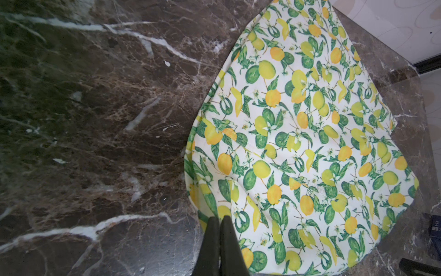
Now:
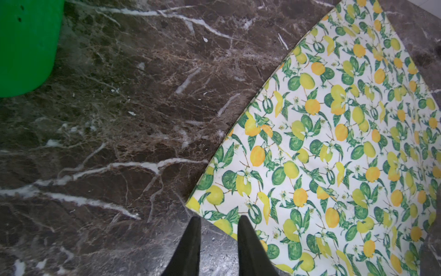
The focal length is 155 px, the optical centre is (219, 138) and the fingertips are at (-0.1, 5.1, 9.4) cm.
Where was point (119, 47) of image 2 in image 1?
[42, 70]
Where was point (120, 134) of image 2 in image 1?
[38, 191]
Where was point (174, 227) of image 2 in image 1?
out of view
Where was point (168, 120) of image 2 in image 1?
[113, 166]
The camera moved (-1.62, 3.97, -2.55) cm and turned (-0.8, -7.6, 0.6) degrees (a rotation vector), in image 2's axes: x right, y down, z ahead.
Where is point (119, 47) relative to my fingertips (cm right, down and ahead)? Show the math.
Same point in image 1: (42, 70)
Lens distortion: small
Without the rotation = (42, 70) rotated by (0.8, 7.6, -0.6) degrees = (82, 78)
Parallax in x = 82 - 119 = -37 px
Pixels from centre = 82 - 219 = -137 px
Depth = (focal length * move right - pixels from centre * move ahead) / parallax = (155 * (-1.62) - (-137) * (-2.55)) / (-37) = (-251.1 - 349.35) / (-37) = -600.45 / (-37) = 16.2 cm
Right of the camera ≈ -10.5 cm
Down from the camera ≈ -8.9 cm
Offset = (right, down, depth) - fingertips = (-10.5, -8.9, 16.2) - (-0.1, 5.1, 9.4) = (-10.4, -14.0, 6.8) cm
Is that point where the fingertips would close? no
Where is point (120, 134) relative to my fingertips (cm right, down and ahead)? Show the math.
Same point in image 1: (38, 191)
Lens distortion: small
Without the rotation = (38, 191) rotated by (0.8, 7.6, -0.6) degrees = (81, 184)
Parallax in y = 184 - 134 = 50 px
Pixels from centre = 184 - 138 = 46 px
Depth = (focal length * move down - pixels from centre * move ahead) / parallax = (155 * 3.97 - 46 * (-2.55)) / 50 = (615.35 - (-117.3)) / 50 = 732.65 / 50 = 14.7 cm
Right of the camera = (x - centre x) * depth / focal length = (120 - 219) * 14.7 / 155 = -9.4 cm
Down from the camera = (y - centre y) * depth / focal length = (134 - 138) * 14.7 / 155 = -0.4 cm
Offset = (right, down, depth) - fingertips = (-9.4, -0.4, 14.7) - (-0.1, 5.1, 9.4) = (-9.3, -5.5, 5.3) cm
Is that point where the fingertips would close? no
